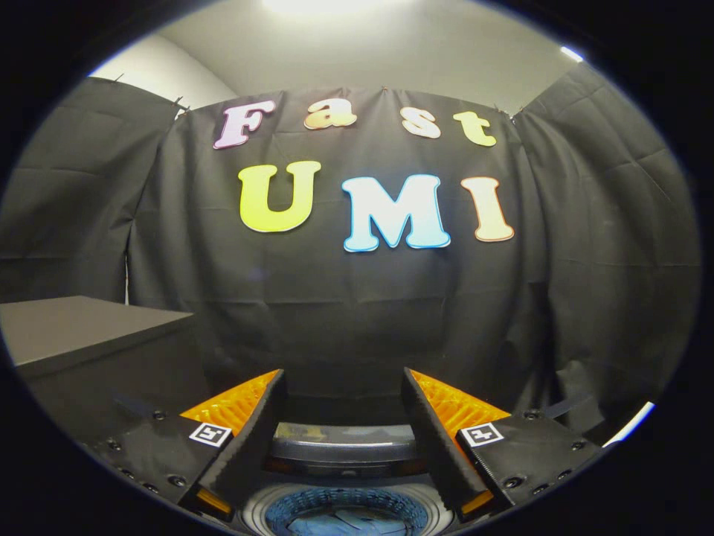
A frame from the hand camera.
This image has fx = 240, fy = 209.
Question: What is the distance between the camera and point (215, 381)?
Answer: About 71.5 centimetres from the camera.

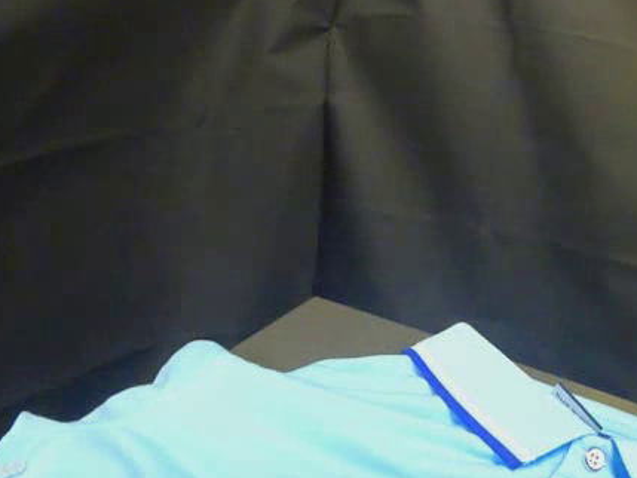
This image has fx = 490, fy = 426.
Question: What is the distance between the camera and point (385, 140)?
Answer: About 74.8 centimetres from the camera.

